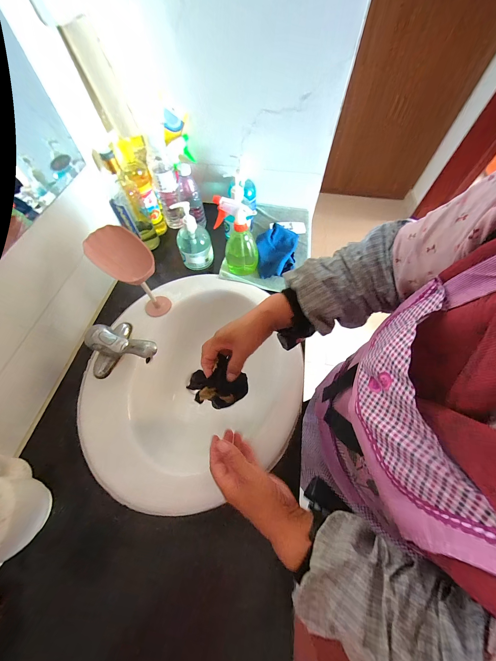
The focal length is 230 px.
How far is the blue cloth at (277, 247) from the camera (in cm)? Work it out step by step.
Endpoints: (276, 222), (276, 276)
Actual size ≈ 14.4 cm
Size in the image = 276 - 222 = 54 px
Depth = focal length · actual size / size in the image = 230 · 14.4 / 54 = 61.3 cm
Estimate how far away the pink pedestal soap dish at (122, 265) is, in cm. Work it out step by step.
Endpoints: (90, 234), (171, 308)
Actual size ≈ 23.0 cm
Size in the image = √((171 - 90)² + (308 - 234)²) = 110 px
Depth = focal length · actual size / size in the image = 230 · 23.0 / 110 = 48.1 cm
